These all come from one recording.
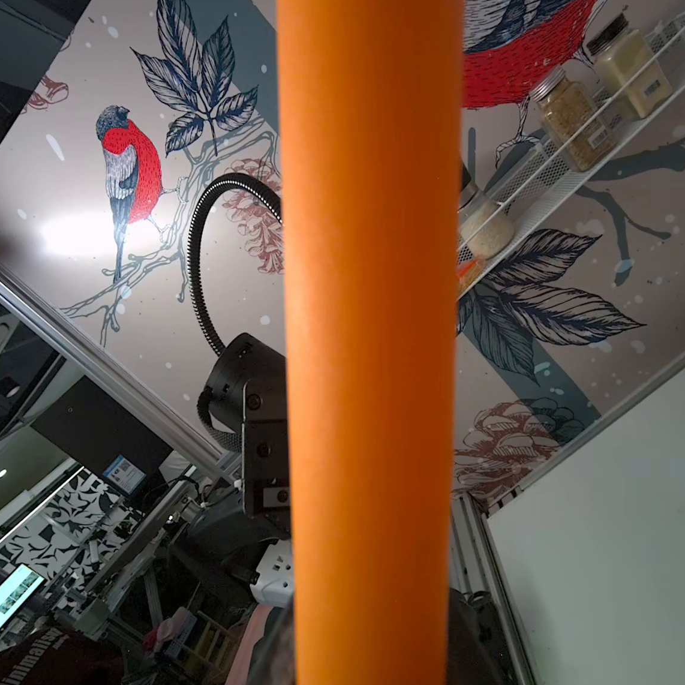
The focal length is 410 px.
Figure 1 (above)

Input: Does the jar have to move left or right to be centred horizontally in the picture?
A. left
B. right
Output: A.
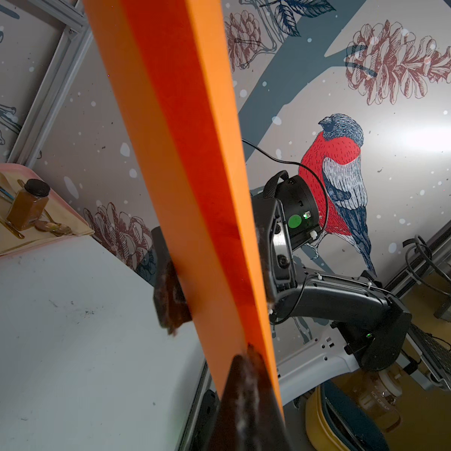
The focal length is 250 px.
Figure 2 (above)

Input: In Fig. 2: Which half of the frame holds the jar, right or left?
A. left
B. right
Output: A.
